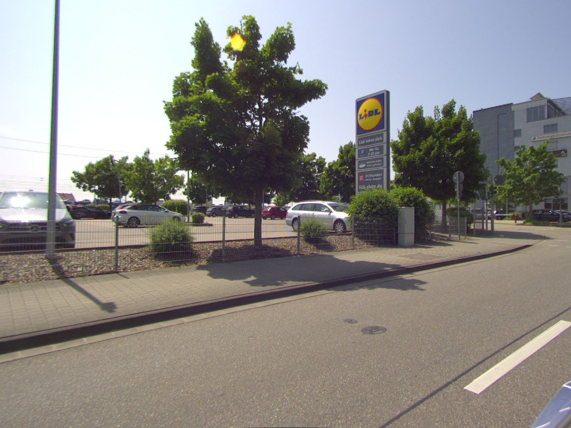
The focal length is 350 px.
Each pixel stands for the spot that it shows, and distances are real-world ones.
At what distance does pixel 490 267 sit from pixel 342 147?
28.8 m

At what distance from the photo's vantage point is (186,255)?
896 centimetres

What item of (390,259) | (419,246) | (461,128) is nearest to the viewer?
(390,259)

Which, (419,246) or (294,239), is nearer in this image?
(294,239)

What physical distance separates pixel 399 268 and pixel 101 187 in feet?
141

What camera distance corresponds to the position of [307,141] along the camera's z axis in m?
9.80

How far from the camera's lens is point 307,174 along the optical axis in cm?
4149

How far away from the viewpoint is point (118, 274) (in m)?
7.15

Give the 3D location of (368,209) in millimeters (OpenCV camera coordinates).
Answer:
(3193, -185, 13587)

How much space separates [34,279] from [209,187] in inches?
186

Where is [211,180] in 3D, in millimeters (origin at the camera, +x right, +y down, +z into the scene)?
(-2018, -880, 9681)

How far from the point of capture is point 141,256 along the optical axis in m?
8.26

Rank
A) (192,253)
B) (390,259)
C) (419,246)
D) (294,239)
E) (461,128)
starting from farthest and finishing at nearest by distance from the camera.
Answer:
(461,128), (419,246), (294,239), (390,259), (192,253)

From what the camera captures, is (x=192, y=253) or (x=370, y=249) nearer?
(x=192, y=253)

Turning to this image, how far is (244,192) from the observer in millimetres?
10038

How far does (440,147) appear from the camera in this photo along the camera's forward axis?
22.6 metres

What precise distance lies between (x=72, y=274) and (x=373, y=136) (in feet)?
52.9

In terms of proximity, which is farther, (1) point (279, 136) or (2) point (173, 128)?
(1) point (279, 136)

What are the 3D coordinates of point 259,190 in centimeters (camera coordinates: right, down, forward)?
(-74, -65, 1039)

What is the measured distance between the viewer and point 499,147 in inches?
2512

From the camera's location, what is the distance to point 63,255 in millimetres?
7774

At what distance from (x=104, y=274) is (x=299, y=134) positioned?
576 cm

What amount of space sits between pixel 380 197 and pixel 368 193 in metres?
0.51
